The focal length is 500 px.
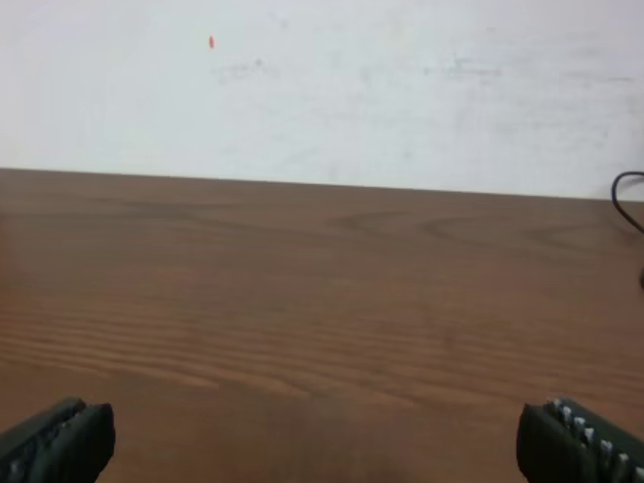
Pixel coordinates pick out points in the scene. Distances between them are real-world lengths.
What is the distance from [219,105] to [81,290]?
0.282 meters

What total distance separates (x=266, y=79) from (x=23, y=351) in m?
0.379

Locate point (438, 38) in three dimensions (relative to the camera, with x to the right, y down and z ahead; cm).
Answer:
(12.5, -21.7, 53.3)

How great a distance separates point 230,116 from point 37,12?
0.247 m

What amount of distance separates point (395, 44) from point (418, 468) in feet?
1.424

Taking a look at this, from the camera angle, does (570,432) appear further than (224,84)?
No

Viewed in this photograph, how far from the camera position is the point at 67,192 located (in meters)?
0.605

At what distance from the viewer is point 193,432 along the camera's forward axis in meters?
0.296

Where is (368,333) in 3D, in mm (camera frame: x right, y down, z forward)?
(36, 71, 379)

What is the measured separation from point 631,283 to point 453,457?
0.269m

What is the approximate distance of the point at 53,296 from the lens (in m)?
0.416

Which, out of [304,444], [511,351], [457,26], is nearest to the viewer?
[304,444]

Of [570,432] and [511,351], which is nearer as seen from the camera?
[570,432]

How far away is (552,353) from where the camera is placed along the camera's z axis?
359 mm

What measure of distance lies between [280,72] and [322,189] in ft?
0.480

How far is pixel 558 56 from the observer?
52.8cm

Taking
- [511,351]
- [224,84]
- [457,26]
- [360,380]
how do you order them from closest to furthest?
[360,380], [511,351], [457,26], [224,84]

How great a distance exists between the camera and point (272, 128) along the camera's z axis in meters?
0.603

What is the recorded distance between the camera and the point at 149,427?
0.300 metres

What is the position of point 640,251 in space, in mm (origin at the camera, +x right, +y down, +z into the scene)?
(315, 10, 486)

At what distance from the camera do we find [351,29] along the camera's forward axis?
0.539 m

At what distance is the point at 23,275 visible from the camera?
44.7 cm

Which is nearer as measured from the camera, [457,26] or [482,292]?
[482,292]
